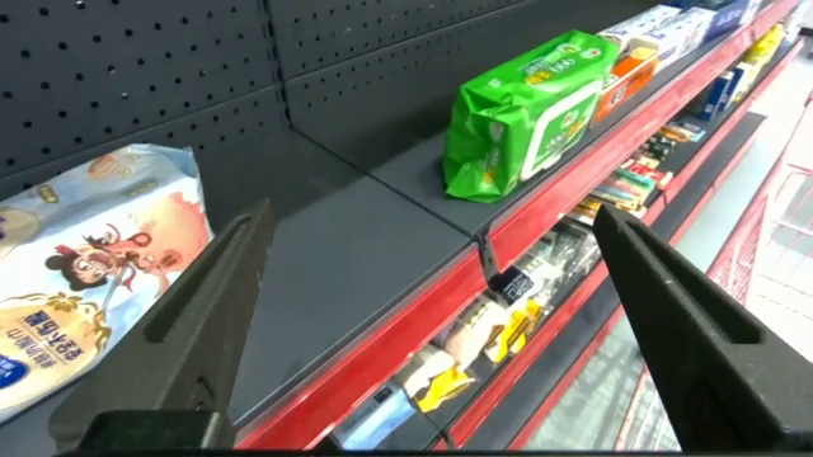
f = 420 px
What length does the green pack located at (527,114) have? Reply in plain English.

Around 21.1 centimetres, longest side.

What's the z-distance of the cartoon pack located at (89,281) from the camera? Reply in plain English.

Roughly 25.6 centimetres from the viewpoint.

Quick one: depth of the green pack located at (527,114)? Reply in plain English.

Somewhere near 33.6 centimetres.

